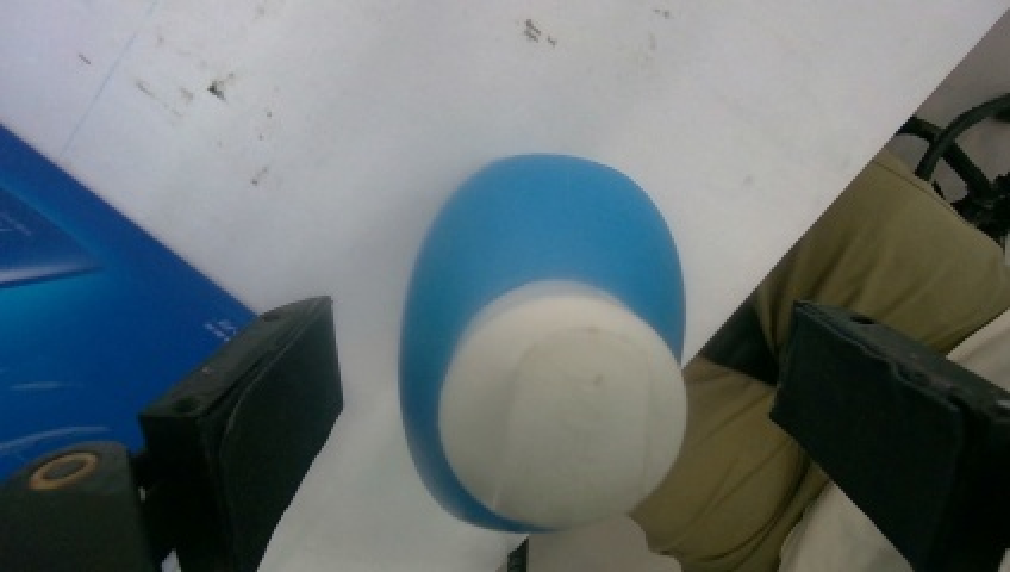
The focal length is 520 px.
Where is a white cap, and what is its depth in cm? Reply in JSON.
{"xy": [563, 408], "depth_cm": 5.9}
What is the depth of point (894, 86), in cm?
24.2
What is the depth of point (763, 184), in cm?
24.9
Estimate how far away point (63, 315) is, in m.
0.167
